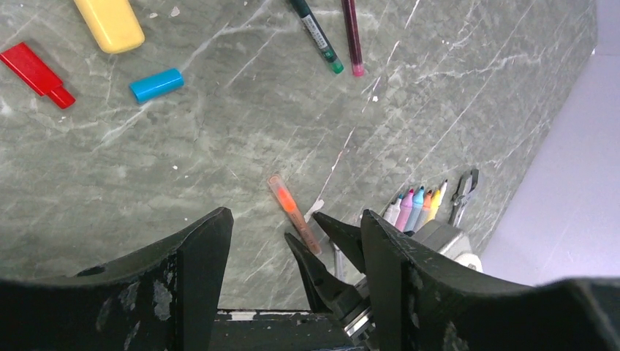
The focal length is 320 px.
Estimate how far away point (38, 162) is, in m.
0.179
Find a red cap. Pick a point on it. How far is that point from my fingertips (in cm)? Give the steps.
Where the fingertips would meet: at (296, 214), depth ≈ 14.9 cm
Red cap: at (18, 58), depth ≈ 15.2 cm
Ahead = object depth − fingertip depth = 15.2 − 14.9 = 0.3 cm
Right of the fingertips ≈ -13.5 cm
Down from the fingertips ≈ -7.5 cm
Distance = √(ahead² + right² + down²) = √(0.3² + (-13.5)² + (-7.5)²) = 15.4 cm
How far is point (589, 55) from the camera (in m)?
0.718
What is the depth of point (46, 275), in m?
0.202
